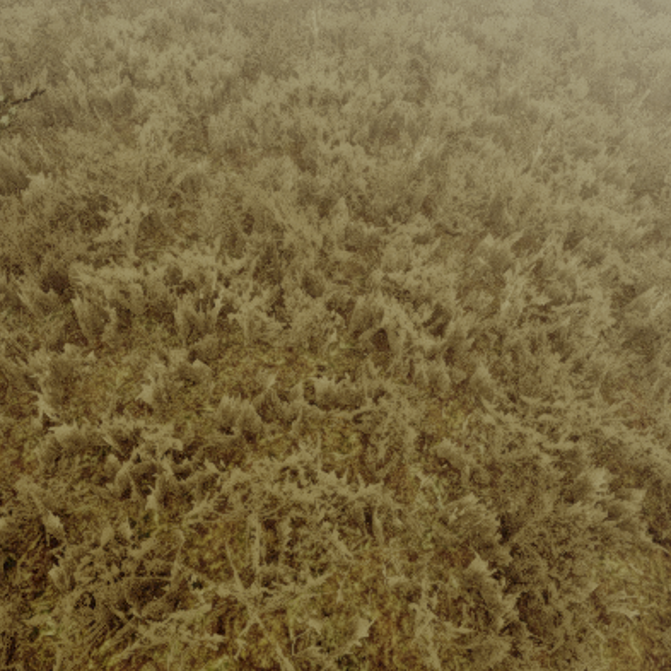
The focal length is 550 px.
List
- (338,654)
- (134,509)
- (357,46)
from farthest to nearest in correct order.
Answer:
(357,46) → (134,509) → (338,654)

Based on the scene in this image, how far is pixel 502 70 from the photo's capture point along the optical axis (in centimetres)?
593

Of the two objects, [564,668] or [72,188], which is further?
[72,188]

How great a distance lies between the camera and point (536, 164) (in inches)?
200

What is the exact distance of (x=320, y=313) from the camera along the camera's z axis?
13.2 feet

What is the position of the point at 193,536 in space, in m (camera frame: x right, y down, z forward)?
(-0.83, 1.16, 3.34)

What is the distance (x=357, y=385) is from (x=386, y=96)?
3274 millimetres

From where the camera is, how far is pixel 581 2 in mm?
6534

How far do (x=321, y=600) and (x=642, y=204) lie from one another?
449 centimetres

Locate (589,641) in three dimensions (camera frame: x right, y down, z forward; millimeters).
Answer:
(1468, 1739, 3340)

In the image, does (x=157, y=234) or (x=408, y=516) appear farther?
(x=157, y=234)

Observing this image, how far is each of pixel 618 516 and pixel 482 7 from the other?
597 centimetres

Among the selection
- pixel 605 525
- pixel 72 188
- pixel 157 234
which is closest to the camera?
pixel 605 525

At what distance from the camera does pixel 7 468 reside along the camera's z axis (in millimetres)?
3387

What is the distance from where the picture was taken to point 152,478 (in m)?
3.47

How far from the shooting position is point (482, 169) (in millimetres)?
4850

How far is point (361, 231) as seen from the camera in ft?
14.5

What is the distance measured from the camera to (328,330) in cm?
381

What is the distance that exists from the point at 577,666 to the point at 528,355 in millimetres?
1913

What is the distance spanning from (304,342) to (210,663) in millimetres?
2007

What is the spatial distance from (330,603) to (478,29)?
6251 millimetres

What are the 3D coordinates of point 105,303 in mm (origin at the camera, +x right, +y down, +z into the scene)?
(-1608, -245, 3808)

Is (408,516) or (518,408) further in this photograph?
(518,408)
